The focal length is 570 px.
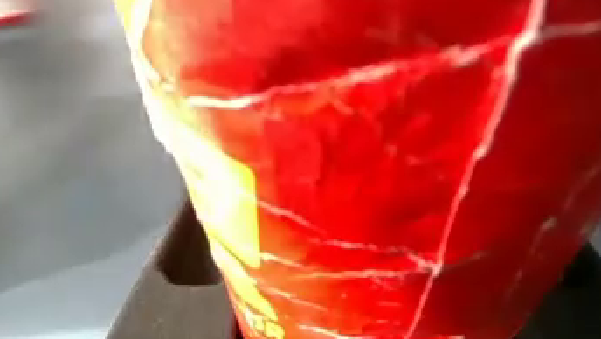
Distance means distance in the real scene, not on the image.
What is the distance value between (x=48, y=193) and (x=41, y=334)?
6.6 centimetres

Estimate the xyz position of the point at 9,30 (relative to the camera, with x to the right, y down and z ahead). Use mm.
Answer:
(-166, -80, 325)

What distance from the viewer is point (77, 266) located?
0.243 m

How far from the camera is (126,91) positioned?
0.980 feet

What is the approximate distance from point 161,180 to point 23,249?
63 mm

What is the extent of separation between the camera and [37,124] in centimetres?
28.7

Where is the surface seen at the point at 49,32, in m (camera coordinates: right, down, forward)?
(-0.143, -0.078, 0.324)

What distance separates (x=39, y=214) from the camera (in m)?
0.258

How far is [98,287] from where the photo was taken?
0.237m

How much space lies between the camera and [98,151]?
27.7 centimetres

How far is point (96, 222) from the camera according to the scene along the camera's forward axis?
25.5 centimetres

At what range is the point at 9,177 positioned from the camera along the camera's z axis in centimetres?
27.0

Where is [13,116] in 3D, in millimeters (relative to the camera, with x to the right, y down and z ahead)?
(-144, -27, 290)

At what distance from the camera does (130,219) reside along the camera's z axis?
25.6 centimetres
